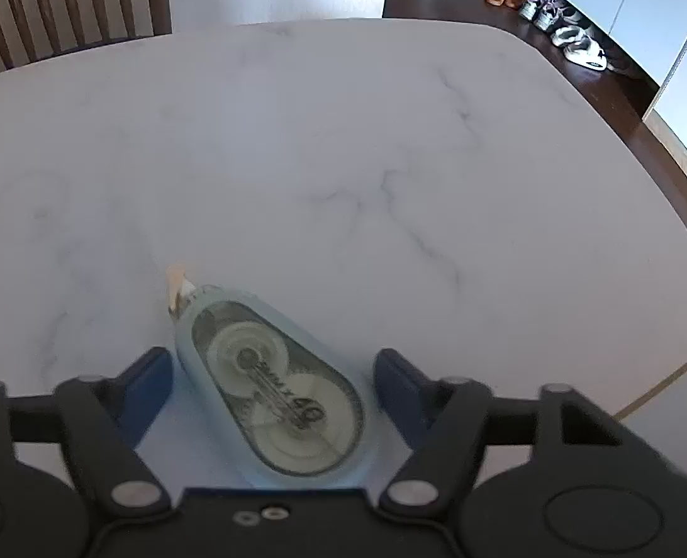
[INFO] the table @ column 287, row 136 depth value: 22.2cm
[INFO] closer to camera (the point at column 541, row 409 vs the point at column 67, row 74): The point at column 541, row 409
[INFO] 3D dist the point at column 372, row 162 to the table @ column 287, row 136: 4.4cm
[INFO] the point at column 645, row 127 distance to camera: 157.4cm
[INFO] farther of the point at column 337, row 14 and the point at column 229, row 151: The point at column 337, row 14
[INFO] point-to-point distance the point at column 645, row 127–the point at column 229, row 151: 197.4cm
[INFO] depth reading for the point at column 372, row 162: 22.0cm
